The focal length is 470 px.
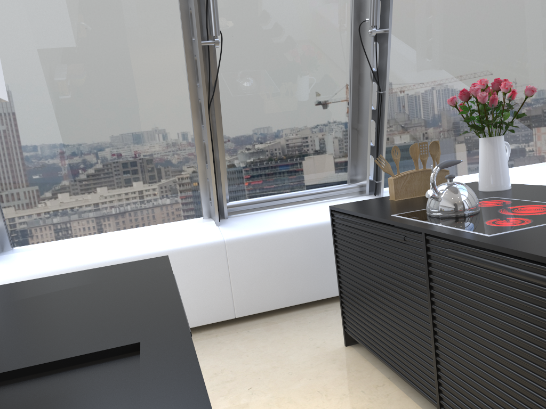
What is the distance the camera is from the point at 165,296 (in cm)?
135

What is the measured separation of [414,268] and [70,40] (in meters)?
2.57

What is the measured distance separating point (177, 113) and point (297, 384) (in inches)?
80.4

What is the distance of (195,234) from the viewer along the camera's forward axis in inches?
134

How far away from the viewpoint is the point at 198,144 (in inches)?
139

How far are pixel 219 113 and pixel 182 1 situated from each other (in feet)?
2.59

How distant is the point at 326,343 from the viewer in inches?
115

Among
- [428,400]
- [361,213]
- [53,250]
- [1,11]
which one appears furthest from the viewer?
[53,250]

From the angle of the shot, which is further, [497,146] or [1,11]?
[1,11]

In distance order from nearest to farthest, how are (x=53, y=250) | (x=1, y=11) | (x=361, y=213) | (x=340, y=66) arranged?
1. (x=361, y=213)
2. (x=1, y=11)
3. (x=53, y=250)
4. (x=340, y=66)

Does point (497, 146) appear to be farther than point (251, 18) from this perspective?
No

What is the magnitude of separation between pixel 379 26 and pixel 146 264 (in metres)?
2.76

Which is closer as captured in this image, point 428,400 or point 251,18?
point 428,400

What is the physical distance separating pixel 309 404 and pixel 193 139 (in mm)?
2071

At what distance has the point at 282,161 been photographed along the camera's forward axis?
3806 millimetres

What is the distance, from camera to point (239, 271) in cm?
336

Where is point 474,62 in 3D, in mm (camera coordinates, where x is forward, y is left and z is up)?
(3985, -1701, 1202)

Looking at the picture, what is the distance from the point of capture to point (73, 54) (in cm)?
309

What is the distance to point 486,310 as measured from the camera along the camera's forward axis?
1556 mm

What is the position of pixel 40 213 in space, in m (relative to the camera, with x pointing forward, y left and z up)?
(3.40, 1.67, -0.07)

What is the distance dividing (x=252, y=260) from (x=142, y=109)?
132cm

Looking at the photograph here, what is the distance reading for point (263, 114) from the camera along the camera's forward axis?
11.9 ft

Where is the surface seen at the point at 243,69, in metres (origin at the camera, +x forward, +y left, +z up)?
(3.45, 0.22, 0.99)
